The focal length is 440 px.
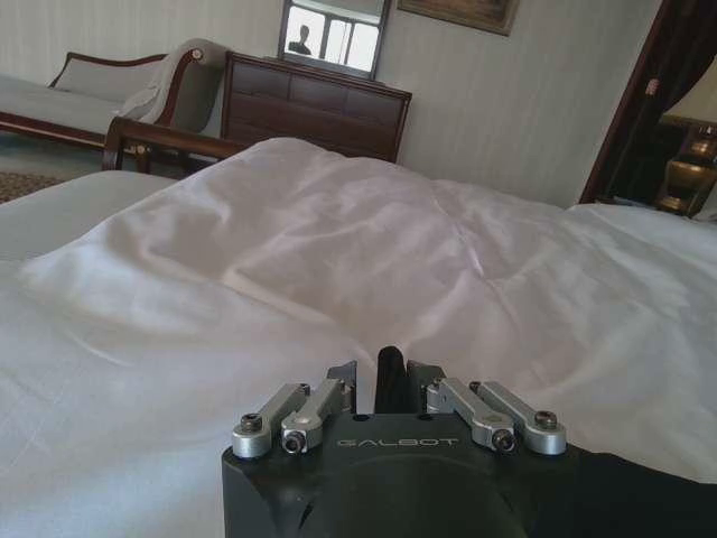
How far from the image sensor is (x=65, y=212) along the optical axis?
3.162 feet

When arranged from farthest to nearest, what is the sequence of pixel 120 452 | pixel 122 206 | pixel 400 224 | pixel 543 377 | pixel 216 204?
1. pixel 122 206
2. pixel 400 224
3. pixel 216 204
4. pixel 543 377
5. pixel 120 452

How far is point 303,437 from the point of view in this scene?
0.129 meters

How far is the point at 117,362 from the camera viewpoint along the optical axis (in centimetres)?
27.6

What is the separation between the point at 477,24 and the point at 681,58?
1377 millimetres

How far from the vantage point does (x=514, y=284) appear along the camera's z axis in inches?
24.60

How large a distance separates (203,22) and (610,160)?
308.4 cm

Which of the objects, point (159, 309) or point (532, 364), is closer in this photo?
point (159, 309)

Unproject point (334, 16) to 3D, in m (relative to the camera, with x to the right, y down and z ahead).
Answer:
(-0.178, -1.762, 2.988)

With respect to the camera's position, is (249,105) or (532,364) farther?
(249,105)

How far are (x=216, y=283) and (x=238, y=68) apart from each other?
267.9cm

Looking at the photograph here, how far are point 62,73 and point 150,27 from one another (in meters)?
0.689

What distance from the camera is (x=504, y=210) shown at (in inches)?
43.44

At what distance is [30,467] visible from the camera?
0.196 m

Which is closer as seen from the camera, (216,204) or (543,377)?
(543,377)

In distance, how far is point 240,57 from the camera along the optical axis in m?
2.669

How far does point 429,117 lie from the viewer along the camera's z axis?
129.04 inches

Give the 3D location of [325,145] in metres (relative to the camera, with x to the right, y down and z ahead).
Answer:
(-0.228, -0.844, 2.870)

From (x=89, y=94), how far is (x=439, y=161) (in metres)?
2.545

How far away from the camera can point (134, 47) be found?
306.1 cm

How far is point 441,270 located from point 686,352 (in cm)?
30.7

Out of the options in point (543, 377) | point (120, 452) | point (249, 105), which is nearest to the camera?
point (120, 452)

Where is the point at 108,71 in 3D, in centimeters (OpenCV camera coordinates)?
(-173.3, -140.0, 300.7)
